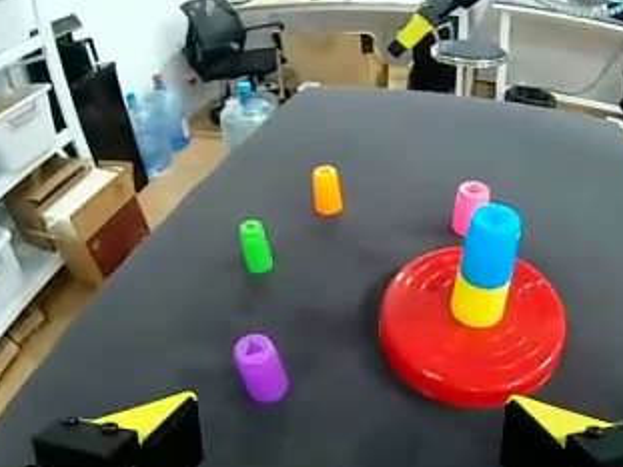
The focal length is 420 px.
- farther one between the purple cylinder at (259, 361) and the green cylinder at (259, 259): green cylinder
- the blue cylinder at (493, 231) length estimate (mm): 66
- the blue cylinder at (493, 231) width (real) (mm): 43
